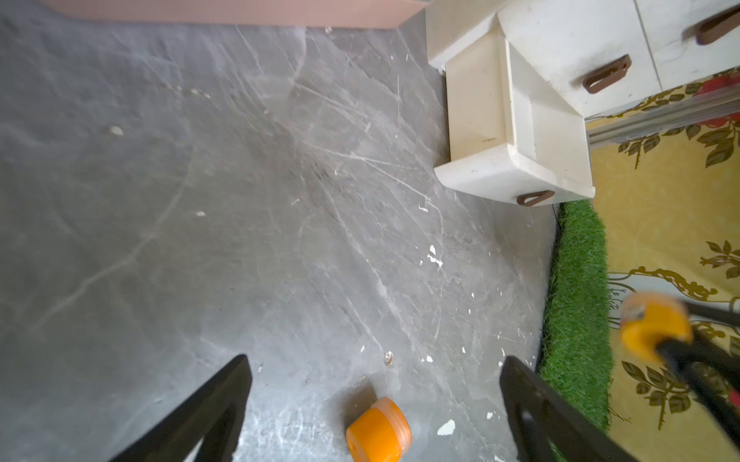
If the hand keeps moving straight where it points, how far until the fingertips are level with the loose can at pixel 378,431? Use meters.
It's 0.031 m.
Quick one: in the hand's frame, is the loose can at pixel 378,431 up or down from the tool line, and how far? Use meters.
You'd move 0.101 m down.
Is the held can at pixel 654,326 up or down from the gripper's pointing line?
Move the gripper down.
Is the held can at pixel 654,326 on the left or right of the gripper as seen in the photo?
Confirmed: right.
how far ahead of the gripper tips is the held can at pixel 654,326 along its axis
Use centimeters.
6.8 cm forward.
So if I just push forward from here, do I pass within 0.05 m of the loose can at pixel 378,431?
No.
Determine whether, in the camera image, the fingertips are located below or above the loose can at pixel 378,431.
The fingertips appear above the loose can at pixel 378,431 in the camera image.
